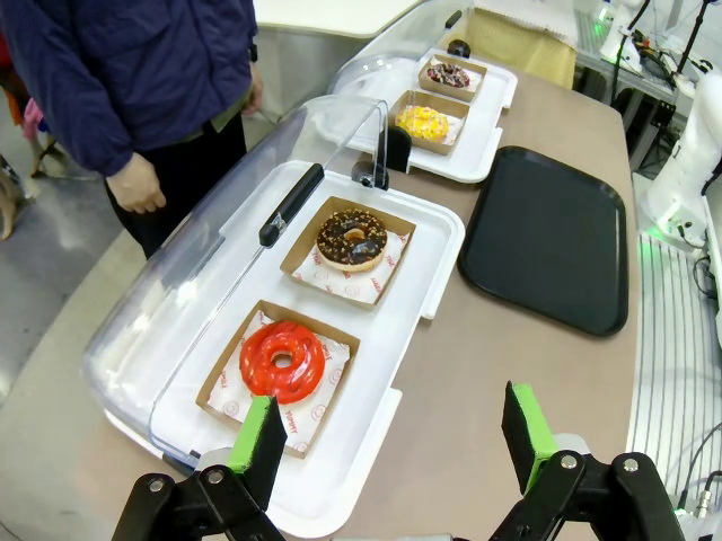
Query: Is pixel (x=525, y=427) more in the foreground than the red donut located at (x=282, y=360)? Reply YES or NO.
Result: YES
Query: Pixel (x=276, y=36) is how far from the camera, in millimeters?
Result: 1245 mm
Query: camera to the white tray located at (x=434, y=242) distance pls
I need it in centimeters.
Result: 56.9 cm
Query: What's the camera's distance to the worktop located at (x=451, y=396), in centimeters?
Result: 45.0 cm
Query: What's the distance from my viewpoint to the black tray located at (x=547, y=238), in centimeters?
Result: 58.4 cm
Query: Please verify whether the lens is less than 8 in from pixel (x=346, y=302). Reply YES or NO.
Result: NO
